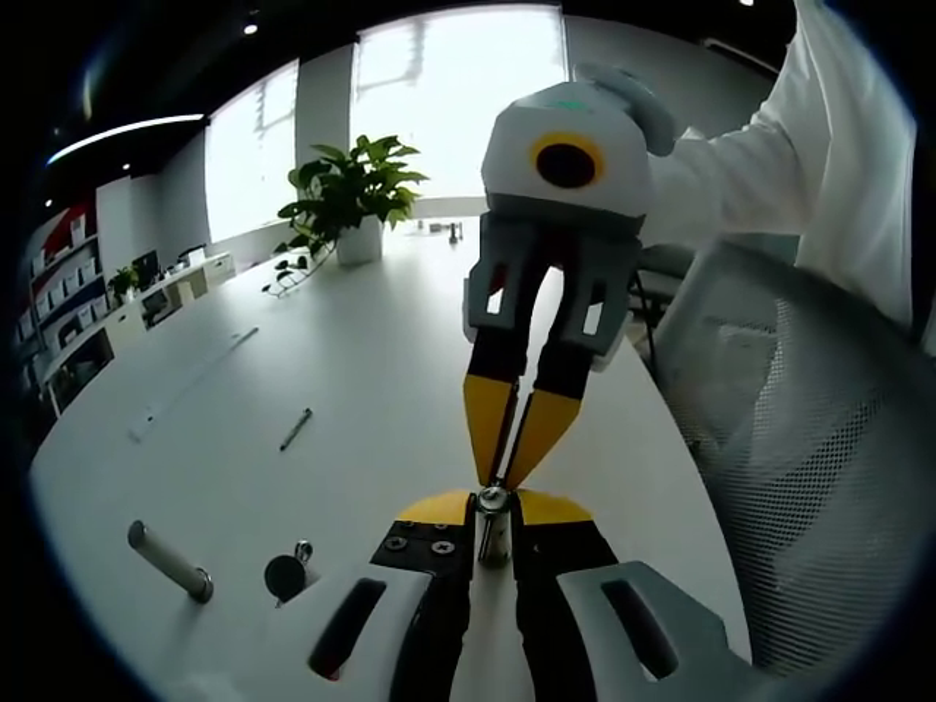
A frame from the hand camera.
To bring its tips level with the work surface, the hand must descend 6.0 cm.
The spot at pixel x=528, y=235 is 14.7 cm above the work surface.
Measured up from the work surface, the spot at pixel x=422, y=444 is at 0.0 cm.
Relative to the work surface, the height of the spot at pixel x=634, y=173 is 18.1 cm.
